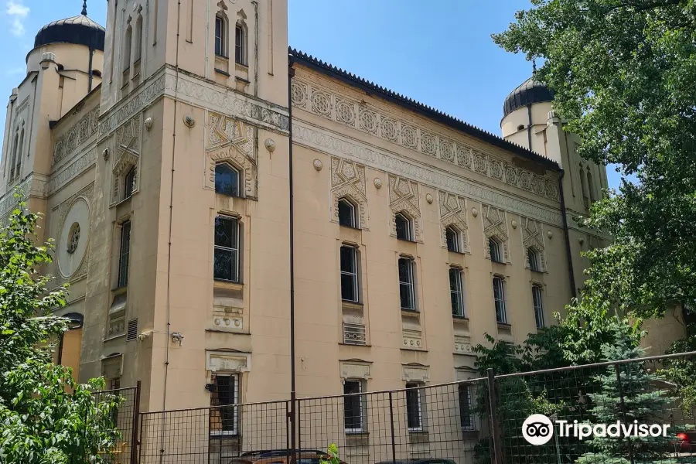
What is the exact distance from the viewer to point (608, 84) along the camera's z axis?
16.0 meters

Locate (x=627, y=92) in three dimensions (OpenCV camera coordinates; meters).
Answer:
(6.16, -3.07, 14.97)

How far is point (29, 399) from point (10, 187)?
17.5 metres

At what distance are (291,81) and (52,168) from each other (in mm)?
9062

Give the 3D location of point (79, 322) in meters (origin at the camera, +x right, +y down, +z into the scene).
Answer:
(-7.12, 2.41, 18.02)

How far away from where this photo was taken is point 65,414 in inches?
313

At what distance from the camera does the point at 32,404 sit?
26.1 ft

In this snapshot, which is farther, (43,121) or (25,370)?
(43,121)

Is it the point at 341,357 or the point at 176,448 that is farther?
the point at 341,357

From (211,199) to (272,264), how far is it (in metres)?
2.18

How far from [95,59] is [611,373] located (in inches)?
826

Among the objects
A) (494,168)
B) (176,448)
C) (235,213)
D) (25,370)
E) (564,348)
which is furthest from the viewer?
(494,168)

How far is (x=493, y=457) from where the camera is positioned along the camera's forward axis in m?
6.86

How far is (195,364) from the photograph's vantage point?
14961 mm

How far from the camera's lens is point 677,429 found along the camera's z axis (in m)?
7.43

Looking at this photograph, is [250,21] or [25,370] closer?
[25,370]

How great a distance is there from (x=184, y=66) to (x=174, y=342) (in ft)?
22.3

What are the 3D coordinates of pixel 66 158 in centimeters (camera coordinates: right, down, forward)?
(-893, -232, 2159)

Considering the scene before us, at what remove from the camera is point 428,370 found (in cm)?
2019

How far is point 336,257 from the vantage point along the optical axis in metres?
18.7

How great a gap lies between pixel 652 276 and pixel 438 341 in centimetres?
673

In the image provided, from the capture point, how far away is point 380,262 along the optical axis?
65.3 feet

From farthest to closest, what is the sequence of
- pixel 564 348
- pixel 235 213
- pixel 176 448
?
1. pixel 564 348
2. pixel 235 213
3. pixel 176 448
